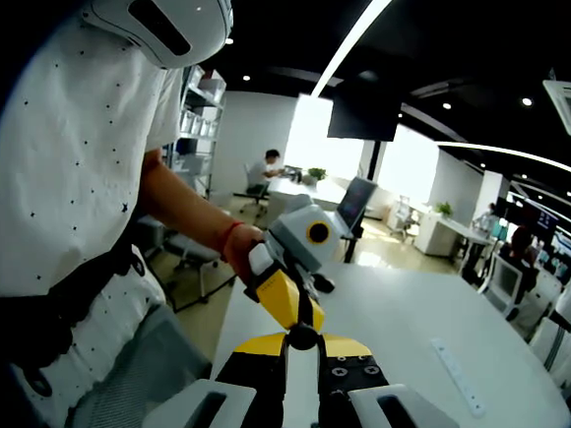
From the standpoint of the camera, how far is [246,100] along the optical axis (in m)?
3.82

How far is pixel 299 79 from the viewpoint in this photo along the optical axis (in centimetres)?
337.7

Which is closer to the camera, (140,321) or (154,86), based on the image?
(154,86)

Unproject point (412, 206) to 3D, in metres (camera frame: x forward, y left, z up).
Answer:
(3.910, -2.720, 0.232)

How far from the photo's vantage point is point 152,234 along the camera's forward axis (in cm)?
164.8

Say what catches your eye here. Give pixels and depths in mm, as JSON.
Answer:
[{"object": "stopper", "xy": [301, 336], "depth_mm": 108}]

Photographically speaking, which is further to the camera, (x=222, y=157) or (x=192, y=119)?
(x=222, y=157)

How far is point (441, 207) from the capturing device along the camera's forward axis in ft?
11.42

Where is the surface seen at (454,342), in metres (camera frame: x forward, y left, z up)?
(0.395, -0.523, -0.385)

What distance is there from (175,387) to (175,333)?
99 millimetres

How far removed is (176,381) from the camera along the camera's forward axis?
0.740ft

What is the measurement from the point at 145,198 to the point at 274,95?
167.13 inches

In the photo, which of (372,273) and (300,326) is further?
(372,273)

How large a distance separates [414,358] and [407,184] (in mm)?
4944

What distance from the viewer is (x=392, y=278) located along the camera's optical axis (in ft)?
2.48

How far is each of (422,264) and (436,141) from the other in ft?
11.01

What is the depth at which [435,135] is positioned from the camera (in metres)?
4.00

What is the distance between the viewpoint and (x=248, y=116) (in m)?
3.91
